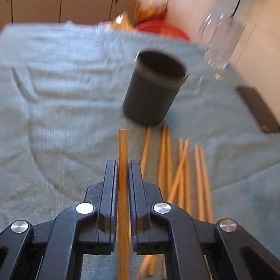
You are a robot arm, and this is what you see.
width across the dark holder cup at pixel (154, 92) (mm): 71
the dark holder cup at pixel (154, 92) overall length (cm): 12.3
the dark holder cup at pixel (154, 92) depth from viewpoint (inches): 11.5
